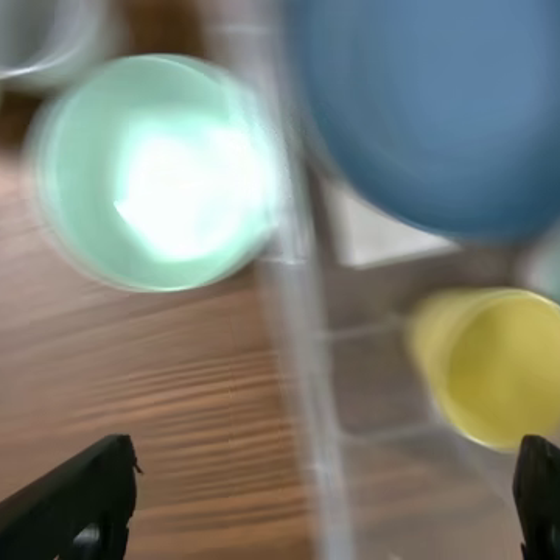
**Question:** Where does the blue bowl located at (481, 100) lie vertically with respect to the gripper's line of approach, according to the wrist camera?
A: up: 36 mm B: down: 36 mm
**Answer:** A

**Question:** Left of the end effector or right of it, where's the blue bowl located at (481, 100)?
A: right B: left
**Answer:** A

**Question:** How far ahead of the fingertips is the blue bowl located at (481, 100), measured along the gripper's pointing direction?
A: 260 mm B: 572 mm C: 1255 mm
**Answer:** A

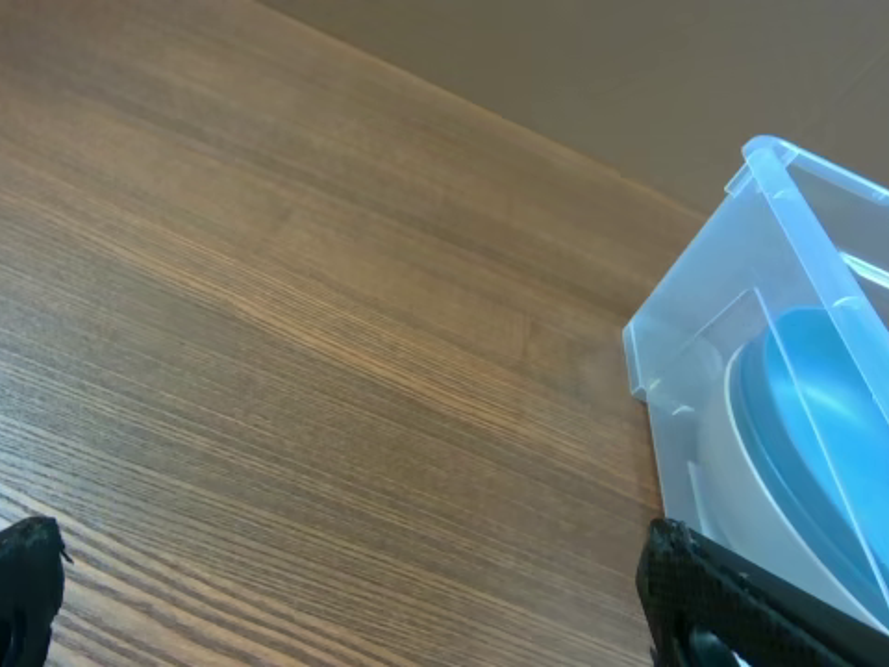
**Question:** Left of the end effector or right of it, where's the container located at (788, 325)?
A: right B: left
**Answer:** A

**Question:** How far ahead of the fingertips is the container located at (788, 325), measured along the gripper's pointing direction?
A: 246 mm B: 165 mm C: 365 mm D: 111 mm
**Answer:** B

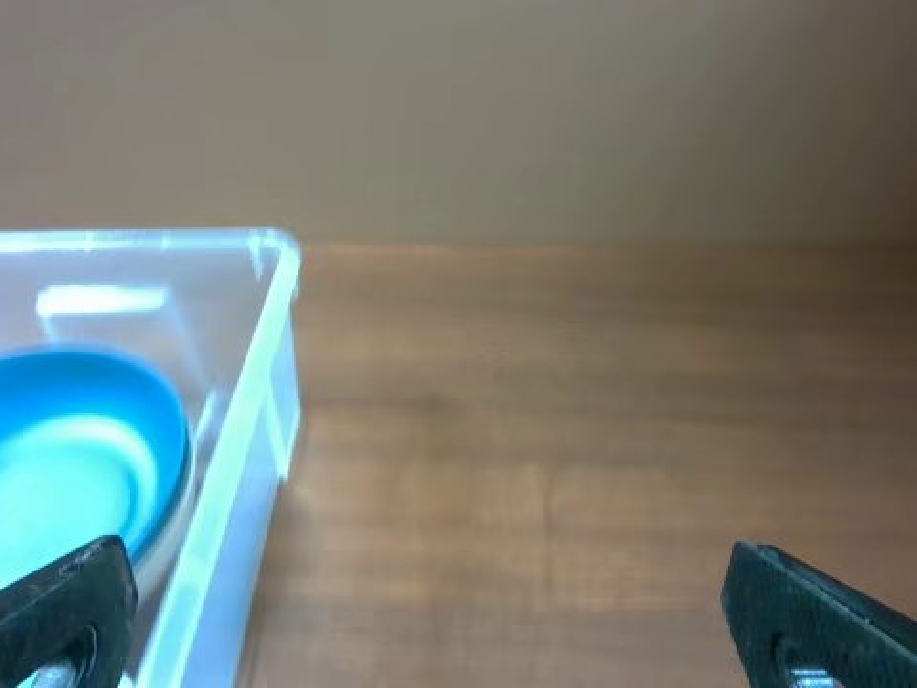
**Question:** Left of the end effector or right of it, where's the blue bowl located at (23, 461)?
A: right B: left
**Answer:** B

**Question:** How far ahead of the fingertips is the container located at (176, 295), measured along the gripper's pointing direction?
A: 190 mm B: 951 mm C: 556 mm D: 325 mm
**Answer:** D

